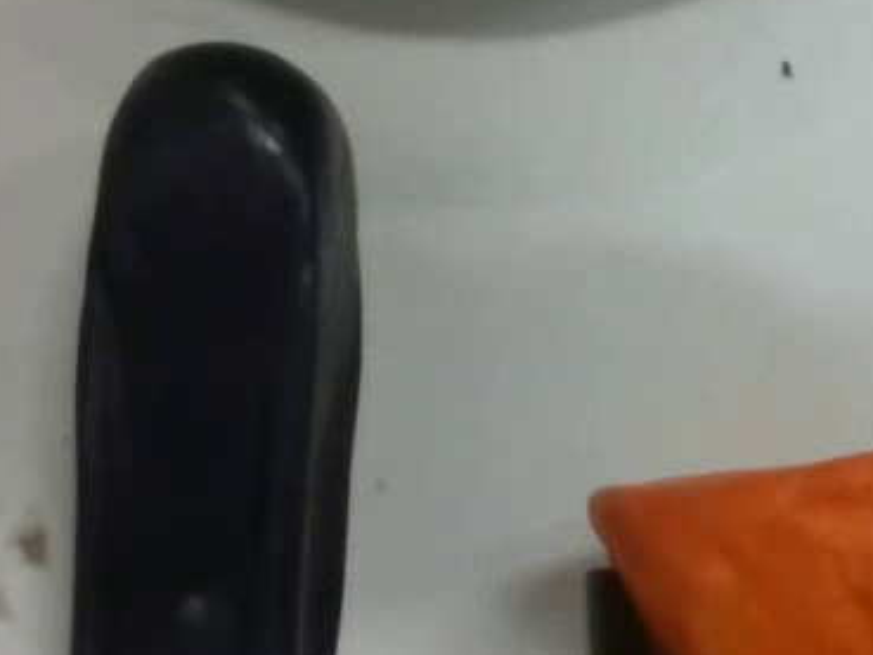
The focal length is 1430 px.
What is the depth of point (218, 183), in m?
0.21
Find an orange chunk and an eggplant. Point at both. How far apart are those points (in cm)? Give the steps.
Orange chunk: pixel (836, 632), depth ≈ 14.9 cm
Eggplant: pixel (209, 523), depth ≈ 21.3 cm
Gap in the image plane ≈ 8.2 cm
Depth gap = 21.3 - 14.9 = 6.4 cm
Distance = √(gap in the image plane² + depth gap²) = √(8.2² + 6.4²) = 10.4 cm
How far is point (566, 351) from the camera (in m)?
0.25
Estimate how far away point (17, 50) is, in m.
0.26
